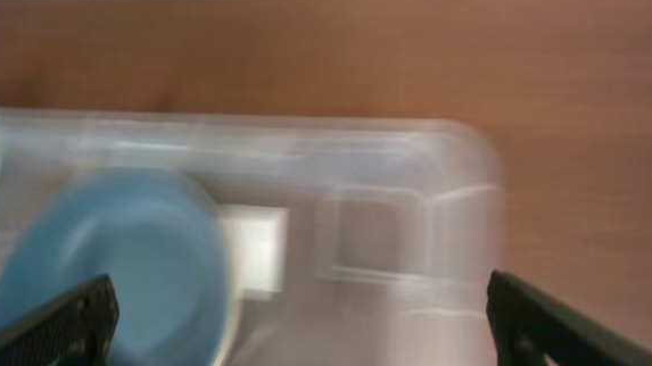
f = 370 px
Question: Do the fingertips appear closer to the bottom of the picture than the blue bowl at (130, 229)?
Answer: Yes.

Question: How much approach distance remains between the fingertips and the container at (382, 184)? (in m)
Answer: 0.220m along the approach axis.

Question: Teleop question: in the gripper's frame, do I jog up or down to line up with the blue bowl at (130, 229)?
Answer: It's down.

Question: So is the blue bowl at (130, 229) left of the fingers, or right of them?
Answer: I'm going with left.

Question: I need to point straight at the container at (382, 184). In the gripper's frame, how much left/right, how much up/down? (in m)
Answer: It's 0.079m right and 0.086m down.

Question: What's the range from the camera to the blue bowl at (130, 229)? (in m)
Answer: The depth is 0.346m.

